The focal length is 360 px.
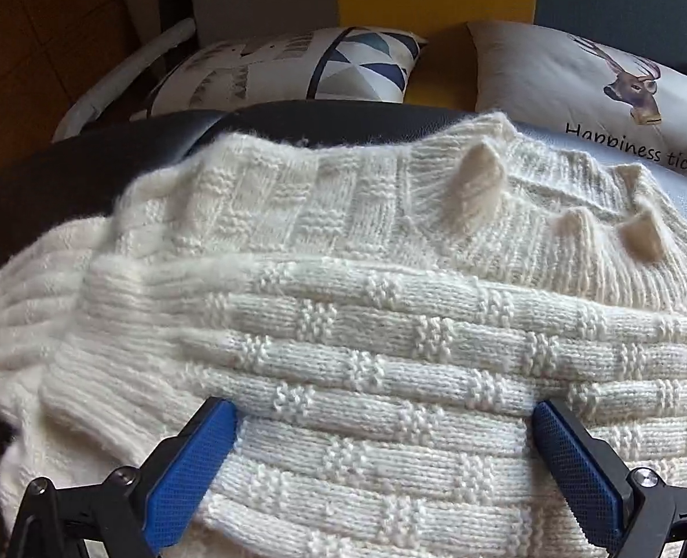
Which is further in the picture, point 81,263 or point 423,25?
point 423,25

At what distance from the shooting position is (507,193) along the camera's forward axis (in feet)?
0.50

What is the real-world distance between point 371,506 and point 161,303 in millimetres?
109

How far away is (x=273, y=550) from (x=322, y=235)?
12.1cm

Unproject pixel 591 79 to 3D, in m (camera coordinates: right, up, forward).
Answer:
(0.351, 0.304, 0.369)

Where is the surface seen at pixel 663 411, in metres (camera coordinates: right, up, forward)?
(0.114, -0.047, 0.083)

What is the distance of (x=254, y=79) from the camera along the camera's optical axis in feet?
1.56

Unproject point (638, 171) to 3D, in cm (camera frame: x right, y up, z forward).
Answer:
(16.0, 6.3, 14.1)

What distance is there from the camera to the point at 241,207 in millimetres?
163

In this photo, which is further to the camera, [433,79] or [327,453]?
[433,79]

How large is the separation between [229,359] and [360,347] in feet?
0.15

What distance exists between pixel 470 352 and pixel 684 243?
0.14 m

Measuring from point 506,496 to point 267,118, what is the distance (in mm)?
262

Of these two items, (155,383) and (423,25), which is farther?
(423,25)

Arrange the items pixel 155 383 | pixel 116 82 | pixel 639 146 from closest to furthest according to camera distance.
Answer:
pixel 155 383
pixel 639 146
pixel 116 82

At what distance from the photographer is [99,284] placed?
5.60 inches

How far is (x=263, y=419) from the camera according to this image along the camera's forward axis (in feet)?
0.35

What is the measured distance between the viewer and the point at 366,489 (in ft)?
0.30

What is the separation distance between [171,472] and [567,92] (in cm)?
56.1

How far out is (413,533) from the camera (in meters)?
0.08

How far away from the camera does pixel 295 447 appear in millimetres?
100

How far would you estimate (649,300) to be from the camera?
11.3 cm

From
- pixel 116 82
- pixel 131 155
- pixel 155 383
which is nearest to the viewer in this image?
pixel 155 383
